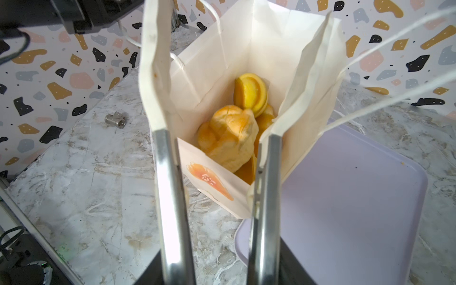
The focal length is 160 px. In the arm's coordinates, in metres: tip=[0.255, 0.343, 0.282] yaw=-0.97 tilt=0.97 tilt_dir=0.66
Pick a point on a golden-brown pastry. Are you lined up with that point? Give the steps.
Golden-brown pastry: pixel (227, 135)
Where the gripper would land if it went straight down: (233, 234)
Error right in the picture ~ -0.001 m
Error up in the picture ~ 0.108 m
Picture right, in the arm's axes = (cos(yaw), sin(yaw)) = (cos(-0.97), sin(-0.97)) = (0.565, -0.825)
Picture up, in the arm's axes = (-sin(yaw), cos(yaw)) = (0.825, 0.565)
Move = error right * picture right + error up * picture up = -0.001 * (0.565, -0.825) + 0.108 * (0.825, 0.565) = (0.089, 0.062) m
Target = tip + move = (0.255, 0.343) + (0.089, 0.062) = (0.344, 0.405) m
Length of the move = sqrt(0.089**2 + 0.062**2) = 0.108 m
Lined up (within 0.02 m)? 0.108 >= 0.02, so no
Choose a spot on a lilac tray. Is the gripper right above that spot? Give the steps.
Lilac tray: pixel (353, 191)
Where the gripper would land if it went straight down: (233, 234)
Error right in the picture ~ 0.261 m
Error up in the picture ~ 0.075 m
Picture right, in the arm's axes = (cos(yaw), sin(yaw)) = (cos(-0.97), sin(-0.97)) = (0.565, -0.825)
Picture up, in the arm's axes = (-sin(yaw), cos(yaw)) = (0.825, 0.565)
Move = error right * picture right + error up * picture up = 0.261 * (0.565, -0.825) + 0.075 * (0.825, 0.565) = (0.209, -0.173) m
Target = tip + move = (0.255, 0.343) + (0.209, -0.173) = (0.464, 0.170) m
Length of the move = sqrt(0.209**2 + (-0.173)**2) = 0.271 m
Lined up (within 0.02 m)? 0.271 >= 0.02, so no
